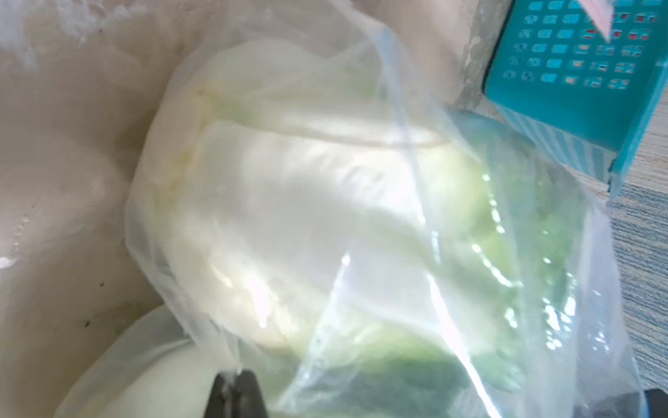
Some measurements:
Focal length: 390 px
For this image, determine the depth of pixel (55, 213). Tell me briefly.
It's about 4 inches away.
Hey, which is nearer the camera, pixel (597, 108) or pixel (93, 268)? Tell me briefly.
The closer one is pixel (93, 268).
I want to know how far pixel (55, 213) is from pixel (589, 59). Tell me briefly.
Best guess: 14 inches.
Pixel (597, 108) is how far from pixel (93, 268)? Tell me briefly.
Around 13 inches, point to point.
